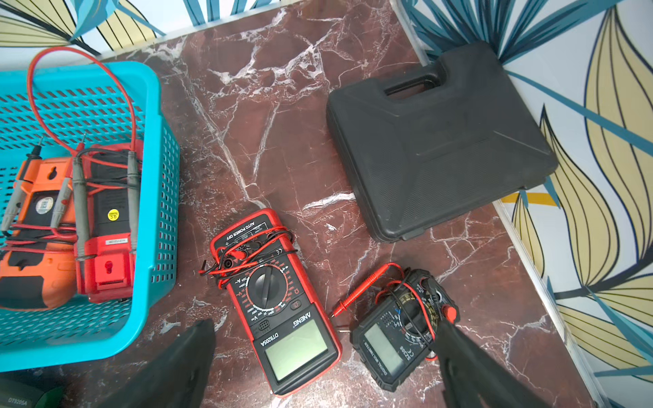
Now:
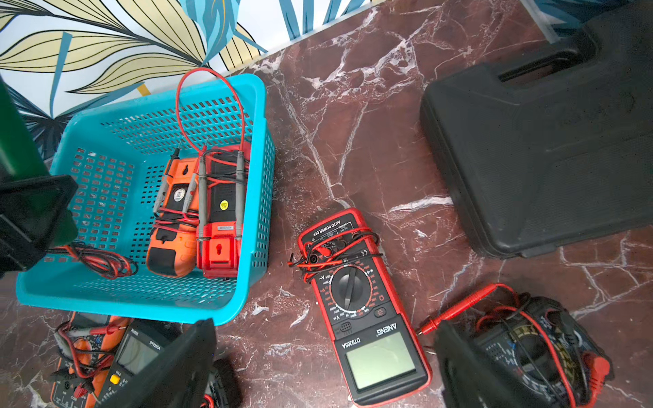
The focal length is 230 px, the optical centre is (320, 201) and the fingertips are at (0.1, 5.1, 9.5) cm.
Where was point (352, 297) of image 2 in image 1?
[269, 295]
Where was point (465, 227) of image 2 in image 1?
[364, 218]
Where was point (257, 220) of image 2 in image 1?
[156, 229]
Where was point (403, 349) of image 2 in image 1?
[317, 334]
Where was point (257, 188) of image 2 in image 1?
[154, 193]
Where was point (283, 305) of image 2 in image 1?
[197, 316]
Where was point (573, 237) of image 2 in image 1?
[435, 221]
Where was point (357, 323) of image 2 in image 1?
[275, 319]
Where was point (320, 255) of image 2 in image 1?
[234, 258]
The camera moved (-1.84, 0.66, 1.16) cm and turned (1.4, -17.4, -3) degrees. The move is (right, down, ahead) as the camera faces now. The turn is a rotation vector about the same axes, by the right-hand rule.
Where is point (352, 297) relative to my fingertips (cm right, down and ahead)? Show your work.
Match in image 1: (269, 295)
Lens distortion: small
Corrected for the turn = (269, 295) rotated by (-1.4, 17.4, 3) degrees = (335, 298)
Shift in x = 335 - 352 = -17 px
Pixels from centre = 335 - 320 = 15 px
Depth = (focal length * move right - pixels from centre * move ahead) / shift = (230 * (-1.84) - 15 * 1.16) / (-17) = (-423.2 - 17.4) / (-17) = -440.6 / (-17) = 25.9 cm
Right of the camera: about 3.6 cm
Down from the camera: about 10.1 cm
From the fingertips = (right, down, depth) - fingertips = (3.6, 10.1, 25.9) - (0.1, 5.1, 9.5) = (3.5, 5.0, 16.4) cm
If I closed now, would that point be between the fingertips? no
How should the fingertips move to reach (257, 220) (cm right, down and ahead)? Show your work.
Match in image 1: (156, 229)
Lens distortion: small
Corrected for the turn = (156, 229) rotated by (-1.4, 17.4, 3) degrees = (243, 225)
Shift in x = 243 - 257 = -14 px
Pixels from centre = 243 - 320 = -77 px
Depth = (focal length * move right - pixels from centre * move ahead) / shift = (230 * (-1.84) - (-77) * 1.16) / (-14) = (-423.2 - (-89.32)) / (-14) = -333.88 / (-14) = 23.8 cm
Right of the camera = (x - centre x) * depth / focal length = (257 - 320) * 23.8 / 230 = -6.5 cm
Down from the camera = (y - centre y) * depth / focal length = (220 - 201) * 23.8 / 230 = 2.0 cm
From the fingertips = (right, down, depth) - fingertips = (-6.5, 2.0, 23.8) - (0.1, 5.1, 9.5) = (-6.6, -3.1, 14.3) cm
If I closed now, would that point be between the fingertips? no
